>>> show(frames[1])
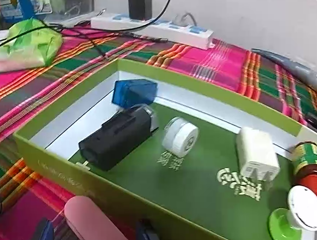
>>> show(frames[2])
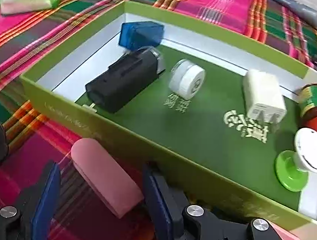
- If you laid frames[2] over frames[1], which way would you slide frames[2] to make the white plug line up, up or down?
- Down.
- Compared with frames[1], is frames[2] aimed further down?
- Yes.
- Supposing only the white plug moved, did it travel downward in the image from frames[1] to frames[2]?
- No.
